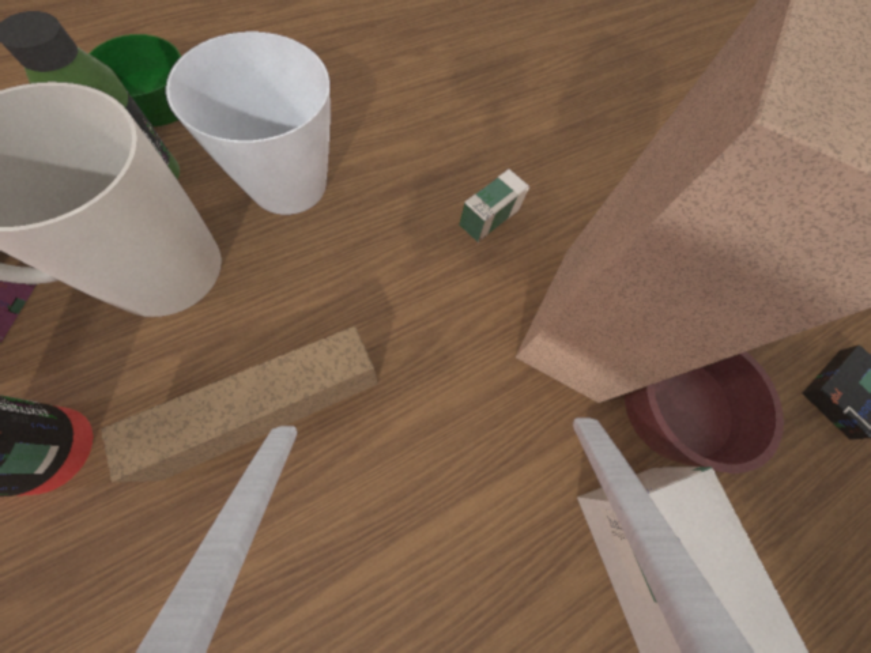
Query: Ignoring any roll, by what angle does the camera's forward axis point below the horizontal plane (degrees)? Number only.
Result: 68
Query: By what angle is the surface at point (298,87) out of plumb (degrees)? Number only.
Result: 11
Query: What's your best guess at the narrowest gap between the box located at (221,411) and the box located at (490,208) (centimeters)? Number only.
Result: 13
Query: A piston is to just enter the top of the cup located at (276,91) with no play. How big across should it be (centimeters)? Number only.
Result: 9
